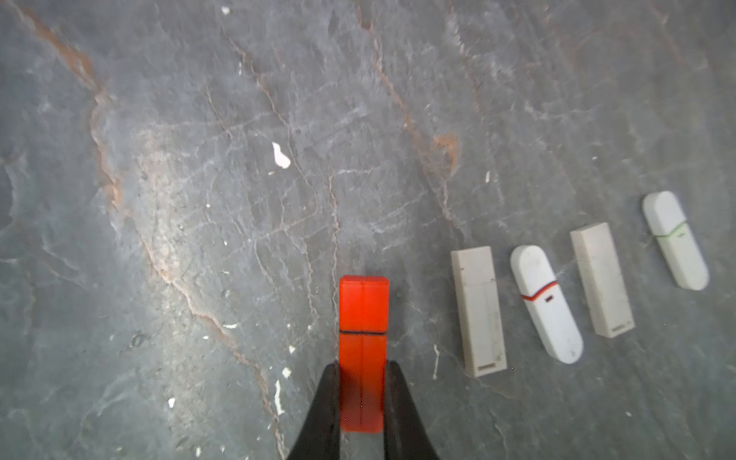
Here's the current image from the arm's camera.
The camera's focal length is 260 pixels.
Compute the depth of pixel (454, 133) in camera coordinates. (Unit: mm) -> 133 mm
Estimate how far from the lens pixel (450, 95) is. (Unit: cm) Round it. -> 13 cm
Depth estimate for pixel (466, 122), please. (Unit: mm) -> 135 mm
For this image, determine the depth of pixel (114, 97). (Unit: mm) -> 105 mm
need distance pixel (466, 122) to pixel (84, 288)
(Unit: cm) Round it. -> 18 cm
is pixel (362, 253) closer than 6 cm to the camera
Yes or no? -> No
